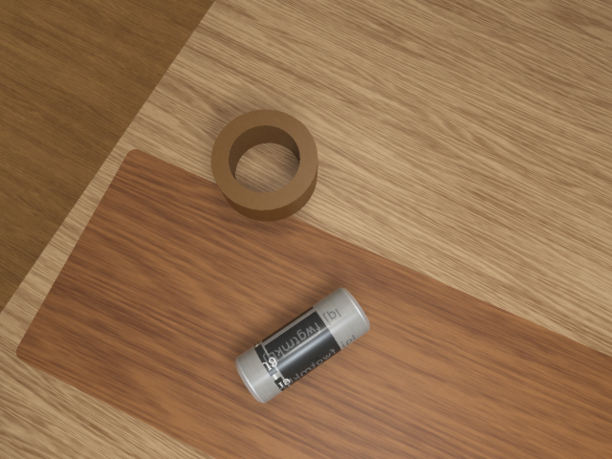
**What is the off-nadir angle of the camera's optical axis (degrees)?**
about 13 degrees

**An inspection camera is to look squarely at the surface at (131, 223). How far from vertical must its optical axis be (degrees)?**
about 0 degrees

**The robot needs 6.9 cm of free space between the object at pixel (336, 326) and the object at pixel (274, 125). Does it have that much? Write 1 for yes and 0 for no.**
1

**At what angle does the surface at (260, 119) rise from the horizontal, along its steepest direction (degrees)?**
about 0 degrees

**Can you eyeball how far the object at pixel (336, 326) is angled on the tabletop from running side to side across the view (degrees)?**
about 34 degrees

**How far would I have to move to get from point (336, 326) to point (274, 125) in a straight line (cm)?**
about 22.2 cm

